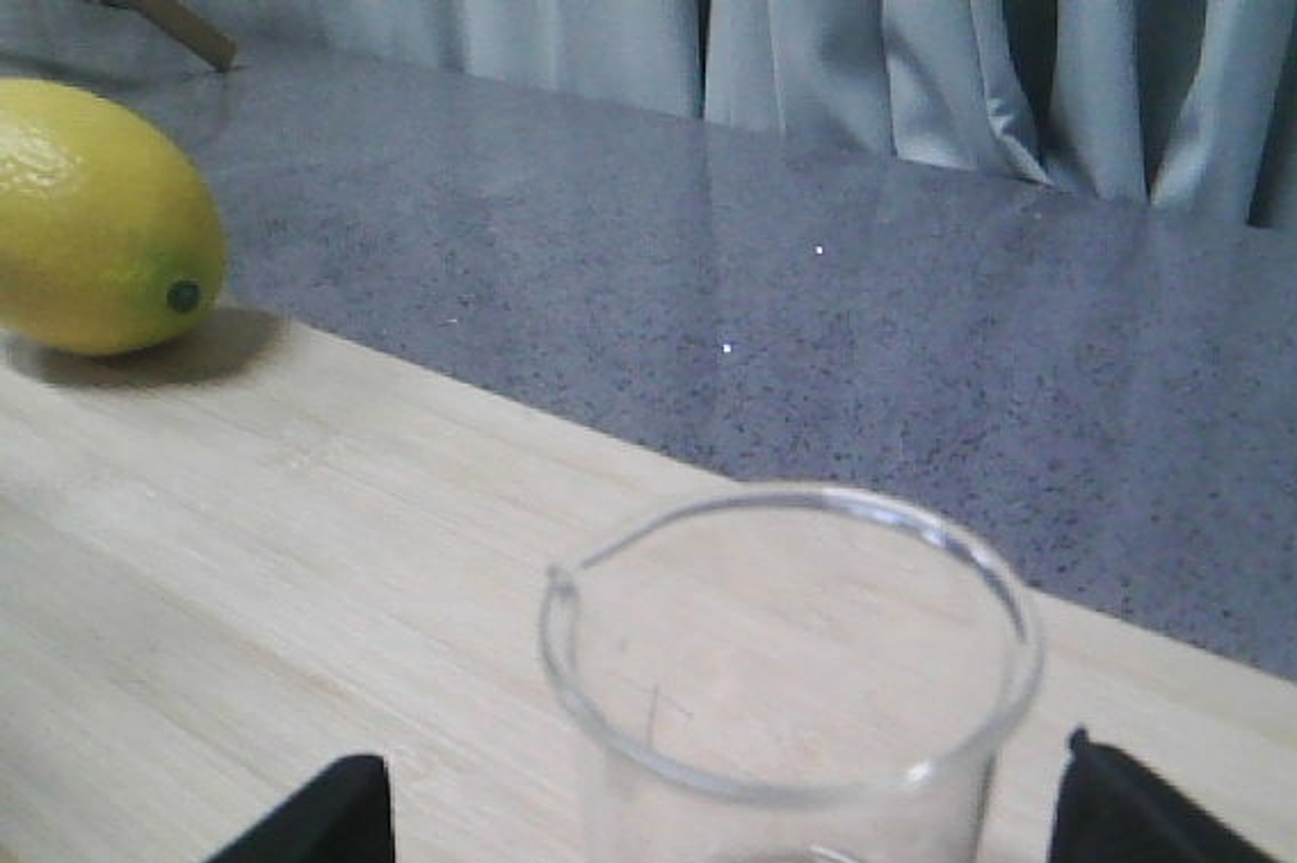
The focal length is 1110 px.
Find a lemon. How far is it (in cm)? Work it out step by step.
Location: (115, 252)
Edge pixels: (113, 103), (113, 352)
Apparent span = 352 - 103 = 249 px
Real span ~ 6.1 cm
Depth = focal length * real span / apparent span = 1110 * 6.1 / 249 = 27.2 cm
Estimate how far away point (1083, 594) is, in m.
0.244
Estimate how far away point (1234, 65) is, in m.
0.434
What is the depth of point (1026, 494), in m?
0.280
